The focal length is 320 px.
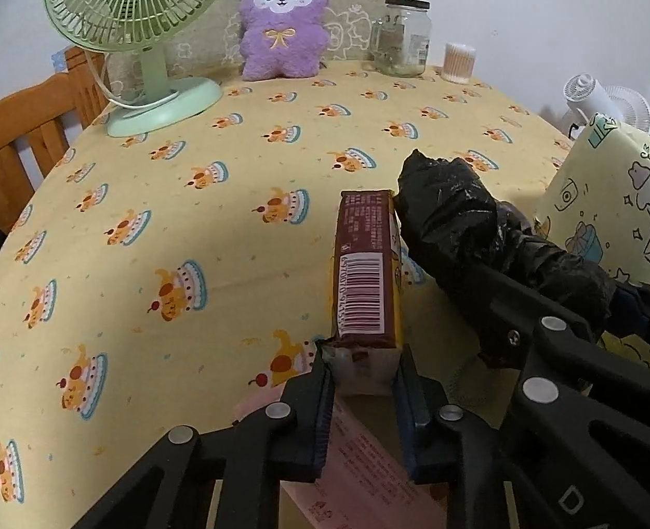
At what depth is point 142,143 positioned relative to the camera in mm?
294

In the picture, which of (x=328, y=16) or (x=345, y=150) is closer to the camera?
(x=345, y=150)

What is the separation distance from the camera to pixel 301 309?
155 mm

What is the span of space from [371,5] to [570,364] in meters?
0.63

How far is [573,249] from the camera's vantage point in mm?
149

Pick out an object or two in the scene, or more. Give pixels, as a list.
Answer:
- green fan (142,3)

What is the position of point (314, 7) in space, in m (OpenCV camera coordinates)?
(-0.029, -0.387, 0.369)

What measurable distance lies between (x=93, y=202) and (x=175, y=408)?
0.688 feet

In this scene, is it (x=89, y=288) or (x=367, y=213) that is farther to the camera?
(x=89, y=288)

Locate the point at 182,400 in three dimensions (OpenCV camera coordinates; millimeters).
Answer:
(-64, 59, 122)

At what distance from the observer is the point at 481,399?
0.12 meters

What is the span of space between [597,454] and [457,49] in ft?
1.92

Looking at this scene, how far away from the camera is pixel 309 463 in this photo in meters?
0.06

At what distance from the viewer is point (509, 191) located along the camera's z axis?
0.23m

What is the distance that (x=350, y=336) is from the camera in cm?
8.8

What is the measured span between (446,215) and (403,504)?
11.0cm

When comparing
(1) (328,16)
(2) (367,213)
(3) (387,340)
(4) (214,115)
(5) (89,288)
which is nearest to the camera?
(3) (387,340)

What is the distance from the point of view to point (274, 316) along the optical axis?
15.2 centimetres
